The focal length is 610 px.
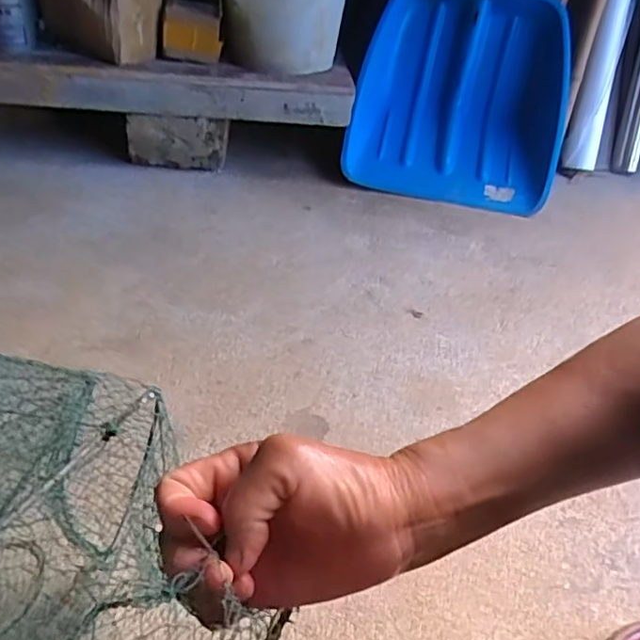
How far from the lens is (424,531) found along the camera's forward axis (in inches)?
10.88

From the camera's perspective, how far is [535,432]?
0.963ft

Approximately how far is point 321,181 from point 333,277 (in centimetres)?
34.8

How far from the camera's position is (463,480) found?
0.923 feet

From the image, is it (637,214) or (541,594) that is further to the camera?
(637,214)

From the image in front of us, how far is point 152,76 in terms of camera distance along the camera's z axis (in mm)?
1068

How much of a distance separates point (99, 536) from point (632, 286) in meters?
0.916

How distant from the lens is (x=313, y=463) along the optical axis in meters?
0.262

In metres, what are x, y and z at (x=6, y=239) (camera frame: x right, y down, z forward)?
(-0.470, -0.120, 0.914)

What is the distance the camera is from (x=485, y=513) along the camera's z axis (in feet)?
0.944

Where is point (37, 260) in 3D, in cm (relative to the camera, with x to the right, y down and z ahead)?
(-40.5, -8.5, 87.2)

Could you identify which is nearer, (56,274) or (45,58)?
(56,274)

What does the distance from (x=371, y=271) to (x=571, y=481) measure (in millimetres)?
659

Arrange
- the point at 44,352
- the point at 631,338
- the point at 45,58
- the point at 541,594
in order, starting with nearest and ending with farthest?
the point at 631,338
the point at 541,594
the point at 44,352
the point at 45,58

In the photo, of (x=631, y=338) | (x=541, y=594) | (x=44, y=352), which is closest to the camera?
(x=631, y=338)

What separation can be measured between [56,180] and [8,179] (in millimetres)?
84

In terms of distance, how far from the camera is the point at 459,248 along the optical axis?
3.449 ft

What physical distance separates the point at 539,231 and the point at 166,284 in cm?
68.6

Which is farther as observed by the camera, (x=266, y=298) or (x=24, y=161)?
(x=24, y=161)

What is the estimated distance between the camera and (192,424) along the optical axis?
2.128 feet

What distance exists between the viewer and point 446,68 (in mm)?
1229

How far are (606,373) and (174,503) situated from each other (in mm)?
221

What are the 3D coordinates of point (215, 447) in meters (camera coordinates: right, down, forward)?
(-0.110, 0.134, 0.628)
